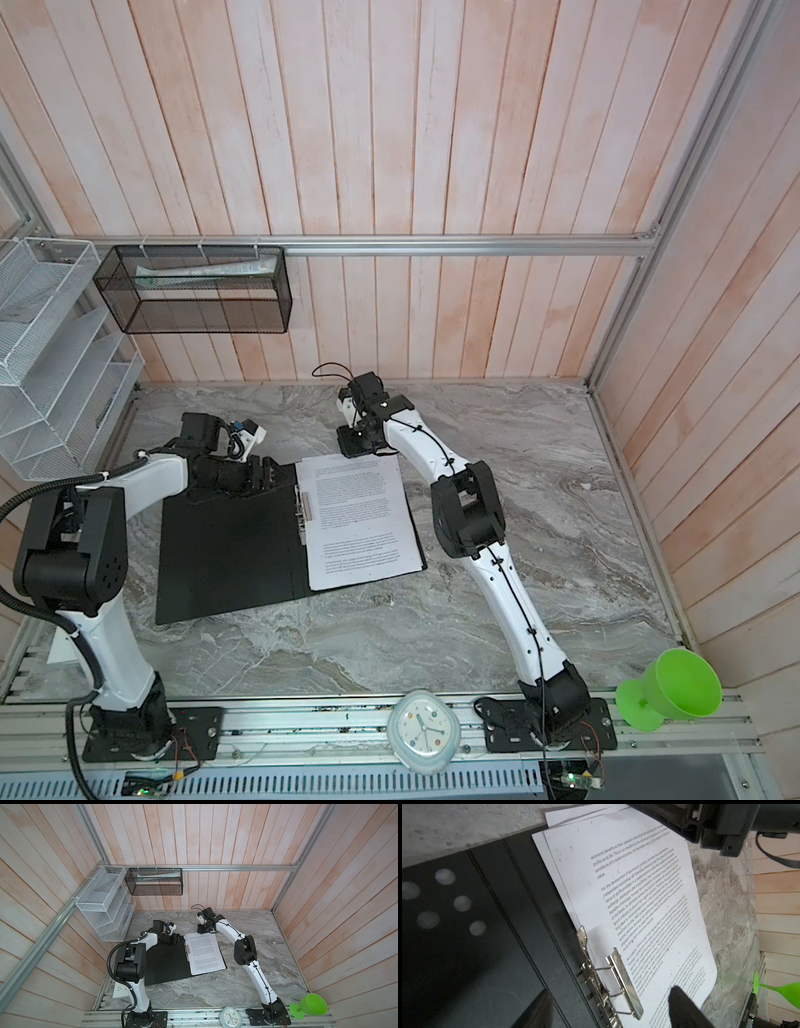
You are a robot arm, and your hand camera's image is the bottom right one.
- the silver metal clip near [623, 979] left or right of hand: right
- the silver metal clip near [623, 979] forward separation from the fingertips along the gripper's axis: 5 centimetres
